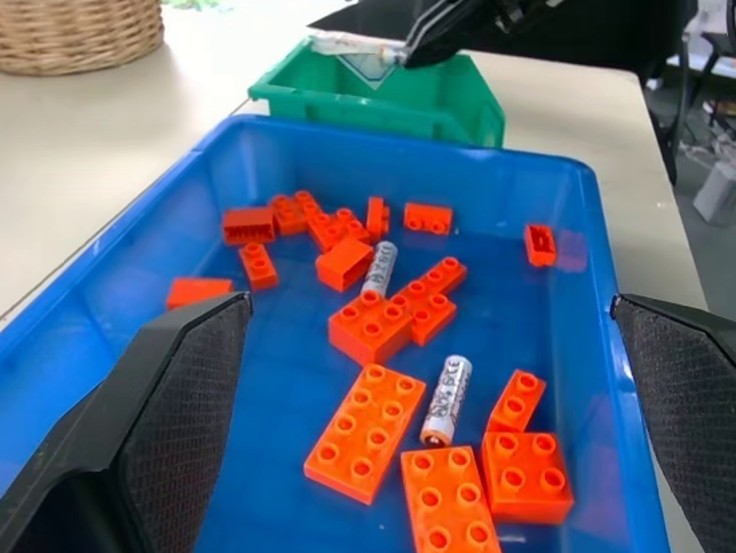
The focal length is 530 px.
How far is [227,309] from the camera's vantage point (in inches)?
3.55

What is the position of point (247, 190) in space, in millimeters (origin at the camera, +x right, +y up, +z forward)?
(-80, 57, 351)

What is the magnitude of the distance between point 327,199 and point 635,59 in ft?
2.148

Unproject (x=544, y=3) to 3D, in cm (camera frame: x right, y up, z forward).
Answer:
(11.3, 17.6, 33.3)

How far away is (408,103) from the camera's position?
16.99 inches

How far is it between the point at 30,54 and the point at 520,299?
1.670 ft

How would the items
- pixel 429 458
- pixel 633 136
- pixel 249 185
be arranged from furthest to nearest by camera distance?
pixel 633 136 → pixel 249 185 → pixel 429 458

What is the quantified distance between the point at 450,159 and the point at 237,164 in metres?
0.134

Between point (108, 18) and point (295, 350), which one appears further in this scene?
point (108, 18)

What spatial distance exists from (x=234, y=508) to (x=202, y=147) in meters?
0.197

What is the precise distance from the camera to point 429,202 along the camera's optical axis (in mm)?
342

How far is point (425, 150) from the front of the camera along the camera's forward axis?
32.3 cm

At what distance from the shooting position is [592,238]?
25.7 centimetres

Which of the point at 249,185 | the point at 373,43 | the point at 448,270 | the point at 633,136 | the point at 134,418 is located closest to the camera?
the point at 134,418

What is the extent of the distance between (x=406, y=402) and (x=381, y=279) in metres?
0.077

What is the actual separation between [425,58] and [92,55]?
0.350 m

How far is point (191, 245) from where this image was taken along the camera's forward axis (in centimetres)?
29.4

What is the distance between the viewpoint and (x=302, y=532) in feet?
0.647

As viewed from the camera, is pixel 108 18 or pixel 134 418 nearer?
pixel 134 418

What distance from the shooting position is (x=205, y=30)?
0.663 meters

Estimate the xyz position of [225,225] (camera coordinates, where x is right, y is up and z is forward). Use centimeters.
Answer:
(-8.5, 3.0, 31.6)

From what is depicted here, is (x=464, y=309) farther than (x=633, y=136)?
No

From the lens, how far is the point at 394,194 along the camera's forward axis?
344 millimetres
